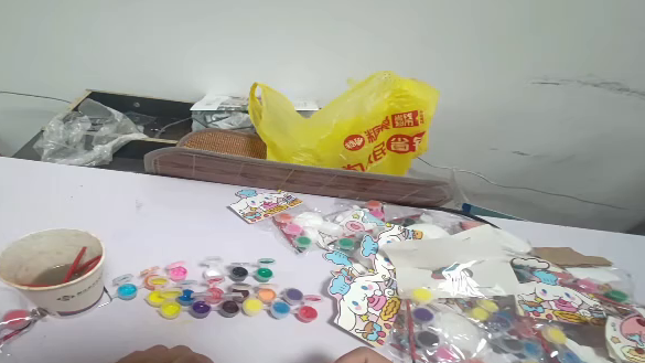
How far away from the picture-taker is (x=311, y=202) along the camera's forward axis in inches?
19.26

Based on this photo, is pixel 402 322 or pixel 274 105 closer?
pixel 402 322

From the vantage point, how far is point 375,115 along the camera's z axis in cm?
63.4

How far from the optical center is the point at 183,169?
444 mm

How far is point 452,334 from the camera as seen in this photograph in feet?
1.076

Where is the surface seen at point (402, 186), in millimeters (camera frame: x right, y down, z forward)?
(100, 11, 505)

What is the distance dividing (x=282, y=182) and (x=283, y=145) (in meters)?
0.140

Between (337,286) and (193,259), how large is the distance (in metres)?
0.155

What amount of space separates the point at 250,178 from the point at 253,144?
0.837 feet

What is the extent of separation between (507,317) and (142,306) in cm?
35.1

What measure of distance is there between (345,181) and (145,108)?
0.643 m

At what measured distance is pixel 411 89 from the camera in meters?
0.635

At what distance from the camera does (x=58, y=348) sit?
0.208 m

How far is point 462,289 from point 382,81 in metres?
0.447

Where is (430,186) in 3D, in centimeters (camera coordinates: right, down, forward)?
(13.5, 1.2, 50.8)

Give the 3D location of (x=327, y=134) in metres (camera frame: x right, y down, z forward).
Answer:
(0.002, -0.101, 0.603)

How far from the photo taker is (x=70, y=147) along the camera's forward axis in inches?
21.88

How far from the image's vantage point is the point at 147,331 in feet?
0.808

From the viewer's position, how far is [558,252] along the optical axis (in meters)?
0.511
